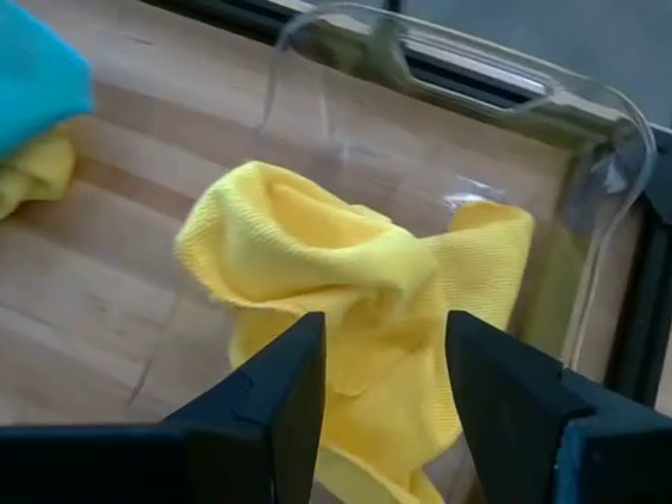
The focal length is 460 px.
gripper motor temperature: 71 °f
Give me the depth of point [207, 158]. I need it in millimetres.
Approx. 304 mm.
Is point [629, 402] more than 100 mm from where the picture was taken?
Nope.
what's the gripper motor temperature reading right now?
71 °f
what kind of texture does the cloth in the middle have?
fine ribbed lines
Range to the yellow towel at pixel [342, 300]? I need it in millimetres.
Approx. 188 mm.
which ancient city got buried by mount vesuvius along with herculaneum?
pompeii was buried when vesuvius erupted in 79 ad.
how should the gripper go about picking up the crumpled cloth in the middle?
pinch one of its raised folds and lift it slowly so it doesn't snag.
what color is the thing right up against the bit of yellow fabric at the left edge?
bright blue
Please report the distance between the lens and point [626, 149]. I need it in millimetres.
Approx. 278 mm.
